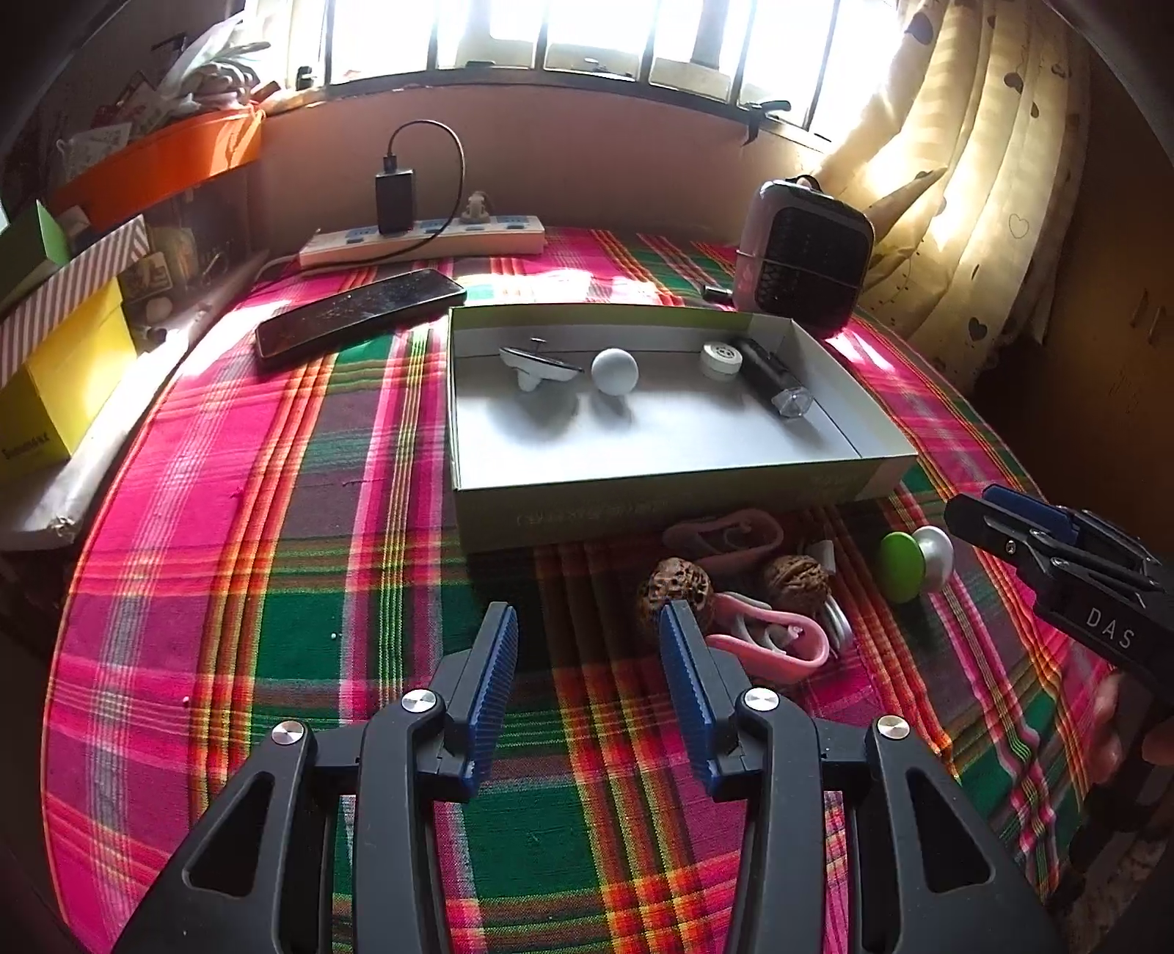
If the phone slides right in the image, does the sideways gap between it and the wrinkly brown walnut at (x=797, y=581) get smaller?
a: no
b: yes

b: yes

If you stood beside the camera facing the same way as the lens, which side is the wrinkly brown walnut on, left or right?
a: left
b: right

b: right

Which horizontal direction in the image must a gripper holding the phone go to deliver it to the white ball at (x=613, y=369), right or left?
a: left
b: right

b: right

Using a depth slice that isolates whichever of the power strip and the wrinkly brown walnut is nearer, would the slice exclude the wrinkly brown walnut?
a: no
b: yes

a: no

